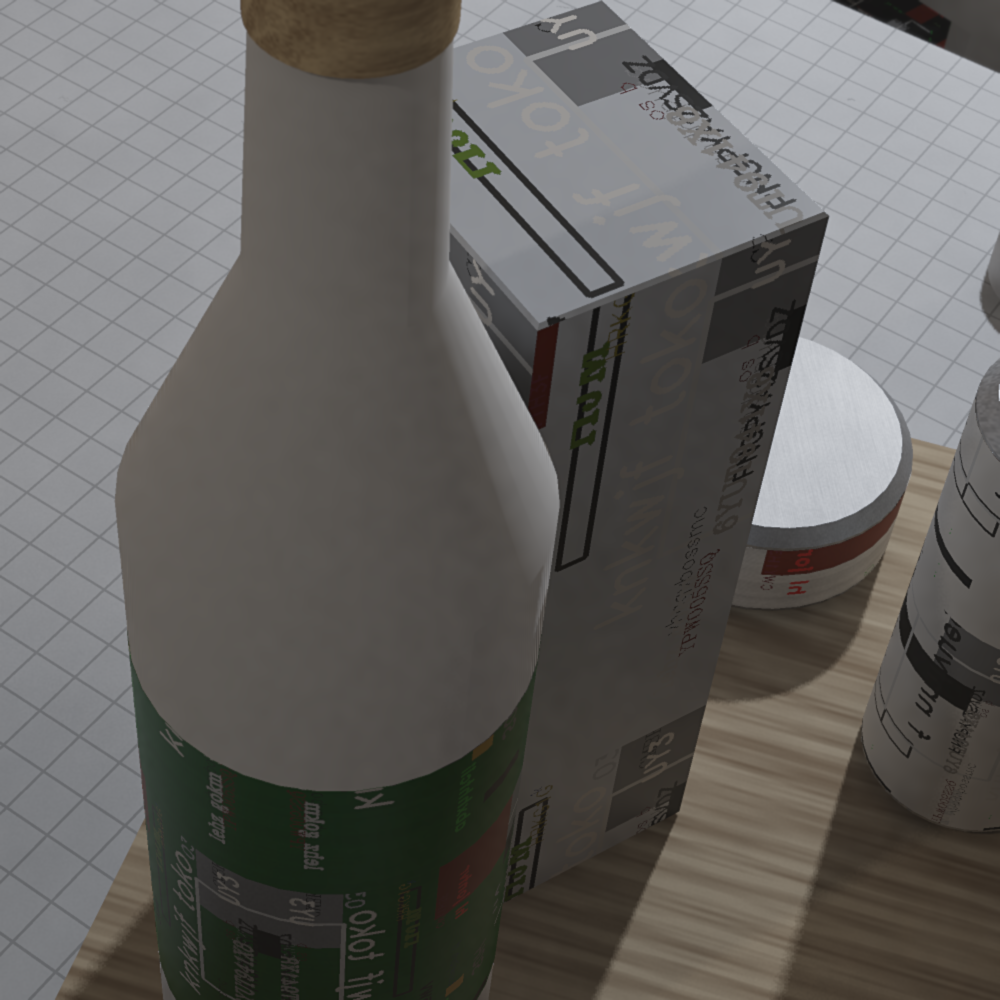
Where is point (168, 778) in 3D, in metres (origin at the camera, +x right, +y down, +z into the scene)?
(-0.061, 0.051, 0.380)

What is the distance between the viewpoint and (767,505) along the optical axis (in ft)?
1.86

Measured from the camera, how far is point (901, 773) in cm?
53.5

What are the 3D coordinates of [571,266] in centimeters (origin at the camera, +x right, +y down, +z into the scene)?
(1.3, -4.2, 37.2)

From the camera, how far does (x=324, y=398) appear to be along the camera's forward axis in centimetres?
31.3

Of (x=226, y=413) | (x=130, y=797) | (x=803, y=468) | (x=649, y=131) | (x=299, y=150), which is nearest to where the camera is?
(x=299, y=150)

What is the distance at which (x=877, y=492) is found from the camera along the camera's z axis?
0.57m

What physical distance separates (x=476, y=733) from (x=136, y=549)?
0.224 ft

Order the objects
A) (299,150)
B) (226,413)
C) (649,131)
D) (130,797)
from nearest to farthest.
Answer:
(299,150)
(226,413)
(649,131)
(130,797)

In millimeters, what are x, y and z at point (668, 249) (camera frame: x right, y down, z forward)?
(31, -45, 377)

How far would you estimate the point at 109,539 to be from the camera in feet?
1.93

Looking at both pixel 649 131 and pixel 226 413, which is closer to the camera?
pixel 226 413

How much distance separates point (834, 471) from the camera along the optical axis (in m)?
0.58

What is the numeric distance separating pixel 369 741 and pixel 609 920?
0.19 m

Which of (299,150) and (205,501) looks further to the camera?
(205,501)

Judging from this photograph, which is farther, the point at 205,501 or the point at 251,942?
the point at 251,942

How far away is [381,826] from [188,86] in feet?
1.37

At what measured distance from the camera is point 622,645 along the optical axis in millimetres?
459

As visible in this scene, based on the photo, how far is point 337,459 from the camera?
0.32 m

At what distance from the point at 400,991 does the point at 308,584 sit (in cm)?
12.7

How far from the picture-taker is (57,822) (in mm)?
525

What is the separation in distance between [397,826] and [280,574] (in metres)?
0.07

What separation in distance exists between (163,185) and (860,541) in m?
0.27
